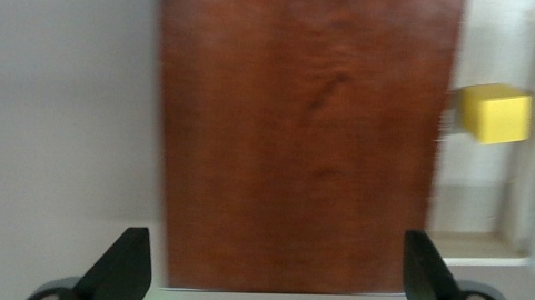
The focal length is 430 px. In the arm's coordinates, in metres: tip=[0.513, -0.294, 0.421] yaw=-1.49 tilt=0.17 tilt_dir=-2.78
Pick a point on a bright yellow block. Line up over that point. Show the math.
Bright yellow block: pixel (494, 109)
Spot straight below the gripper: (279, 99)
Offset right in the picture ≈ 0.204 m
Offset up in the picture ≈ -0.024 m
Picture right, in the arm's axes = (cos(yaw), sin(yaw)) = (cos(-1.49), sin(-1.49)) = (0.081, -0.997)
Picture up, in the arm's axes = (-sin(yaw), cos(yaw)) = (0.997, 0.081)
Move = offset right × picture right + offset up × picture up = 0.204 × (0.081, -0.997) + (-0.024) × (0.997, 0.081) = (-0.007, -0.205) m
New position = tip + move = (0.513, -0.294) + (-0.007, -0.205) = (0.506, -0.499) m
Length of the move = √((-0.007)² + (-0.205)²) = 0.205 m
Lined up to begin with (within 0.02 m)? 0.205 ≥ 0.02, so no
